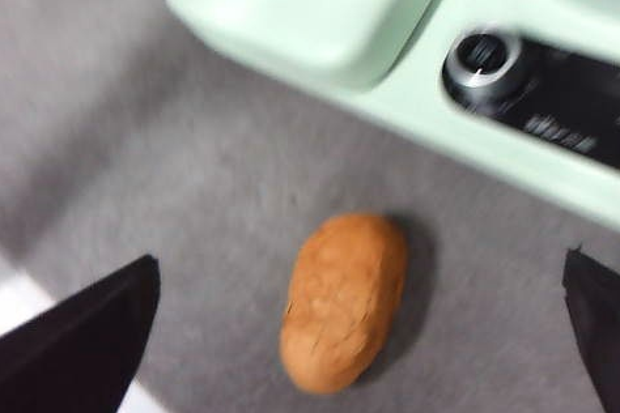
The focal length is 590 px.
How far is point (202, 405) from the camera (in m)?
0.345
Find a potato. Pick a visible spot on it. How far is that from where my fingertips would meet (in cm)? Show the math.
Where the fingertips would meet: pixel (365, 272), depth ~ 12.3 cm
Potato: pixel (348, 273), depth ~ 29.0 cm
Ahead = object depth - fingertip depth = 29.0 - 12.3 = 16.7 cm
Right of the fingertips ~ -0.7 cm
Down from the fingertips ~ 4.1 cm
Distance = sqrt(ahead**2 + right**2 + down**2) = sqrt(16.7**2 + (-0.7)**2 + 4.1**2) = 17.2 cm
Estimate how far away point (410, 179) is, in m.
0.350
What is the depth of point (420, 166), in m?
0.350
